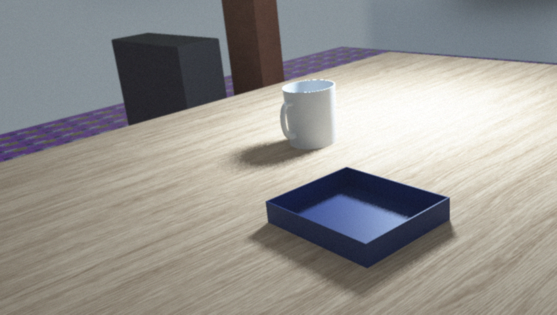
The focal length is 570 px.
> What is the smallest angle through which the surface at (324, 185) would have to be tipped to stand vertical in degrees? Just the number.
0
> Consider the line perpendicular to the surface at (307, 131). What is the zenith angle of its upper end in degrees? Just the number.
88
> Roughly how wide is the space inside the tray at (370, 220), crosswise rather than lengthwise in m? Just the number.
0.148
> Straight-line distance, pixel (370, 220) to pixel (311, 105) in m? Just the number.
0.311
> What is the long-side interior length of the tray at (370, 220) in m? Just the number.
0.173
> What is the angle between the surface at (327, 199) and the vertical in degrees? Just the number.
90
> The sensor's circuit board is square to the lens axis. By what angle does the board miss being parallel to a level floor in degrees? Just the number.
70
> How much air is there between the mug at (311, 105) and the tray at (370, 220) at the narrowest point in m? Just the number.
0.179
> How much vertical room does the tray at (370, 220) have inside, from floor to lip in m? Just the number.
0.029
